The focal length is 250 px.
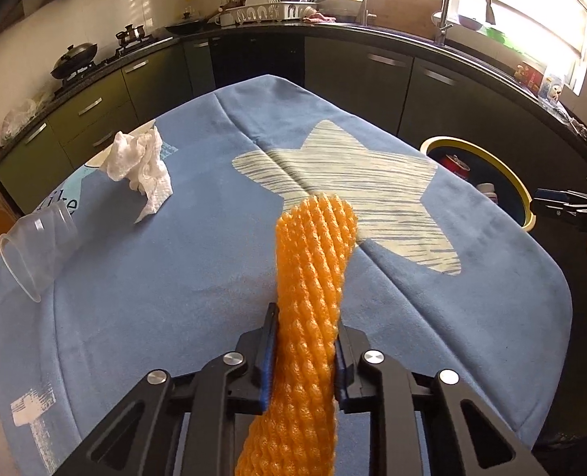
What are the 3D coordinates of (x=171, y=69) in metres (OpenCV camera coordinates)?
(-0.715, -0.998, 1.085)

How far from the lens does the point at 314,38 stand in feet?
2.184

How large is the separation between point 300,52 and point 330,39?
0.473 ft

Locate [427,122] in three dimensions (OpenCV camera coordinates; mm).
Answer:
(420, -372, 649)

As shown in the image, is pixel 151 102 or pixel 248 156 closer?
pixel 248 156

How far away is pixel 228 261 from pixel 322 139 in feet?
0.572

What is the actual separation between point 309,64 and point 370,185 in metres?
0.812

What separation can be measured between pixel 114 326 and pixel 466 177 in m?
0.531

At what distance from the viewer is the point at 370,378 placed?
0.070 metres

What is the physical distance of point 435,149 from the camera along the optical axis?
369mm

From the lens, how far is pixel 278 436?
0.223 feet

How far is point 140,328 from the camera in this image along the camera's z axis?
0.141 metres

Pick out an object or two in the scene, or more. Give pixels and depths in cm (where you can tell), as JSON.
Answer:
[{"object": "orange foam-mesh fruit sleeve", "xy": [309, 332]}, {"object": "blue star-print tablecloth", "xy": [139, 292], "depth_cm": 15.8}]

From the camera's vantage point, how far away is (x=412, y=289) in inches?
6.12

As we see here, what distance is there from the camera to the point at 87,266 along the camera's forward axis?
0.171 meters

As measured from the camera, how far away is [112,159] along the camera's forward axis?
18.1 cm

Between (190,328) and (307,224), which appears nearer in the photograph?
(307,224)
